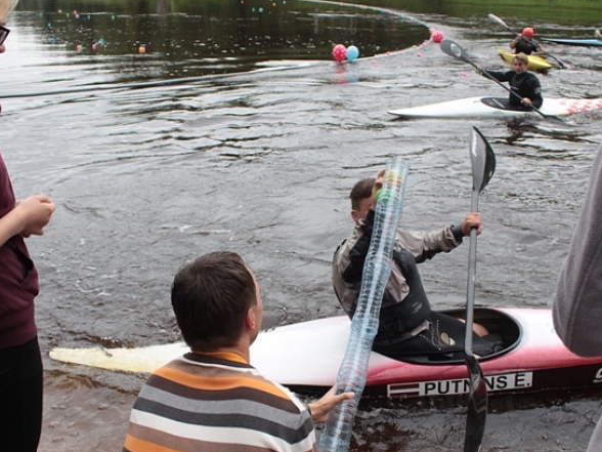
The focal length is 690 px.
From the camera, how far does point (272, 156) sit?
8969mm

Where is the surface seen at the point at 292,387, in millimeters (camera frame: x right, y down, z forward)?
(-49, 906, 3812)

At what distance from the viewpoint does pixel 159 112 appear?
11461 millimetres

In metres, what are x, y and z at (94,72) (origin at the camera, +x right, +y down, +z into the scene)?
(-4.57, -3.40, 15.50)

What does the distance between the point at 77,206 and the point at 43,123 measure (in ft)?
13.6

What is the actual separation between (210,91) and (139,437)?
465 inches

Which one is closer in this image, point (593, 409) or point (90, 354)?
point (593, 409)

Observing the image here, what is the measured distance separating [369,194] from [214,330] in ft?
6.28

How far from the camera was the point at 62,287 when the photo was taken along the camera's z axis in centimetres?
553

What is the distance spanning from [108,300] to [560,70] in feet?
39.7

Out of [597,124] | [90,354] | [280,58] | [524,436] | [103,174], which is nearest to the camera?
[524,436]

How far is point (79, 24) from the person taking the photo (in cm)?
2657

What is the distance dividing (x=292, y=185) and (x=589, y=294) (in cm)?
686

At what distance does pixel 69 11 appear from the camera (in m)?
32.8

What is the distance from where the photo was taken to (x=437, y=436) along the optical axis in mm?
3539

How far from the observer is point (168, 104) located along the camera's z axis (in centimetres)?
1203

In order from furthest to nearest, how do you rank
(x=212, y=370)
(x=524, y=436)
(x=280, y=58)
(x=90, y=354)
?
(x=280, y=58)
(x=90, y=354)
(x=524, y=436)
(x=212, y=370)

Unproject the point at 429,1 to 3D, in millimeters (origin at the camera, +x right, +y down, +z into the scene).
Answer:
(6288, -10949, 33826)

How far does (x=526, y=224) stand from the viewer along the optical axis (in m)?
6.52

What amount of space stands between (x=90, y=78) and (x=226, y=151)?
677 centimetres

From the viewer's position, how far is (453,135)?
9.67 m

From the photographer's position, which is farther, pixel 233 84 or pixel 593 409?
pixel 233 84

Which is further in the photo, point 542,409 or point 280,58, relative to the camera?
point 280,58
